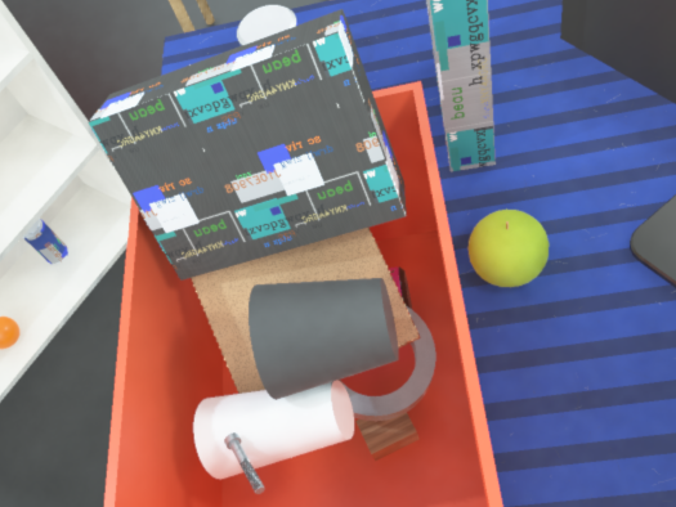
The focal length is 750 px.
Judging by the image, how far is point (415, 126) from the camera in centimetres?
67.9

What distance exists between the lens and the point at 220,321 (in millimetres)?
653

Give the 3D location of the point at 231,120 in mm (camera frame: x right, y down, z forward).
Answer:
(-81, -100, 562)

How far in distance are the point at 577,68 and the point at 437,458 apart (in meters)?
0.50

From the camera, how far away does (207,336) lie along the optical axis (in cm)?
75.4

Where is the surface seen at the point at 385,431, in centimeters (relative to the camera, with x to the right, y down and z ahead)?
(4.3, 16.4, 68.8)

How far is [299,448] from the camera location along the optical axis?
1.880 feet

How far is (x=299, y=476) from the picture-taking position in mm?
705

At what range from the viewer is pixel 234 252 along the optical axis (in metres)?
0.63

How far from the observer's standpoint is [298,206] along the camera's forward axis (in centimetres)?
60.1

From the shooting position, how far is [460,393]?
0.72m

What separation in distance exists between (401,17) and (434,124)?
19.9 cm

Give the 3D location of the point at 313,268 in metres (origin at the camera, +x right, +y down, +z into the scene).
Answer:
(-0.022, 0.013, 0.651)

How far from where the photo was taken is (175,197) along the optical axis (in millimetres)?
601
